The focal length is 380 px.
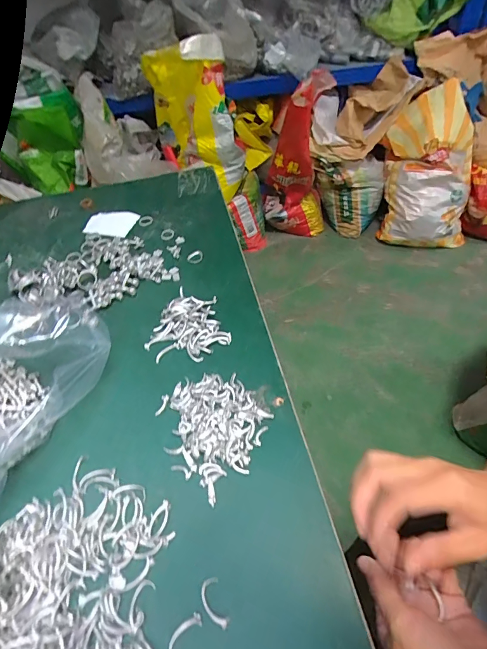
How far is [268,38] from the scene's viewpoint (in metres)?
1.431

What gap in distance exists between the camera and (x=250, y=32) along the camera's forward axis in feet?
4.511

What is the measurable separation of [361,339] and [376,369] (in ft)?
0.382

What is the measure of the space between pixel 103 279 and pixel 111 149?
94.8 cm

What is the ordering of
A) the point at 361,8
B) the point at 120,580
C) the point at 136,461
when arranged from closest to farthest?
1. the point at 120,580
2. the point at 136,461
3. the point at 361,8

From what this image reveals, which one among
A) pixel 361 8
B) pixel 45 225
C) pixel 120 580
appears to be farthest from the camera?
pixel 361 8

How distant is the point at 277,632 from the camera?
254mm

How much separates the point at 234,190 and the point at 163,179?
93.5 centimetres

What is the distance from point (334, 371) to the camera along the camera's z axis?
1.256 meters

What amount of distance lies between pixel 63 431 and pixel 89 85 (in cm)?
128.7

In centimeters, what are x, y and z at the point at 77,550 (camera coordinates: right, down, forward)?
(-12.7, 17.4, 28.9)

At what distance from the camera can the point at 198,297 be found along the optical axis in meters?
0.458

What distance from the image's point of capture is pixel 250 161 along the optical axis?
1654 millimetres

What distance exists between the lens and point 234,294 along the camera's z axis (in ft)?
1.509

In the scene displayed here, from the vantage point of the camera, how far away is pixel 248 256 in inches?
63.48

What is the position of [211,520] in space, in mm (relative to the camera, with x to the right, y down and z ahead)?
(-25, 156, 299)

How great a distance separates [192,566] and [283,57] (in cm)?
166.7

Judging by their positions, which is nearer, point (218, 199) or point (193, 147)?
point (218, 199)

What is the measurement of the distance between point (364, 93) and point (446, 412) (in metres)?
1.285

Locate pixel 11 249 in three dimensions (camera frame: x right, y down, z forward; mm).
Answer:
(-338, -109, 546)

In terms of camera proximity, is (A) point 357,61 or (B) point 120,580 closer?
(B) point 120,580

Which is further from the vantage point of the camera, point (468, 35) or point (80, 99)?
point (468, 35)

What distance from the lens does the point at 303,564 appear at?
0.911ft
